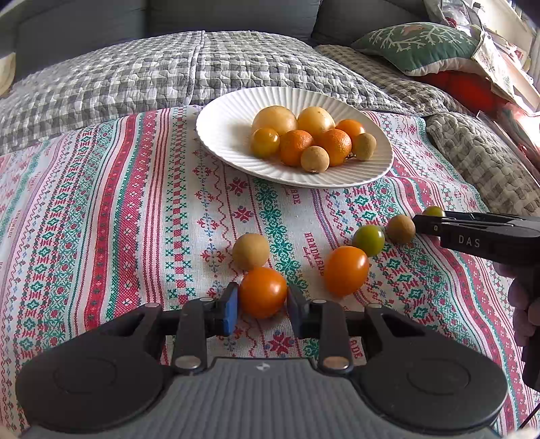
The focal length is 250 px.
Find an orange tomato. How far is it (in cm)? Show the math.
Pixel: (263, 288)
Edges: (251, 315), (274, 269)
Size in pixels = √((274 − 251)² + (315 − 269)²) = 51 px
True size ≈ 3.1 cm
Distance = focal length × true size / size in pixels = 250 × 3.1 / 51 = 15.2 cm
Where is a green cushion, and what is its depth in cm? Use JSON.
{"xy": [422, 48], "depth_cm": 36.9}
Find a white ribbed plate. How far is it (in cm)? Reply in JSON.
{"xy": [223, 122], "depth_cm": 26.0}
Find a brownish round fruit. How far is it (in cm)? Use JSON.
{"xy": [400, 229], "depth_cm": 20.1}
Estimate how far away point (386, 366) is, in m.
0.054
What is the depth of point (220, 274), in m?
0.177
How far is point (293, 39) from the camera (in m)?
0.618
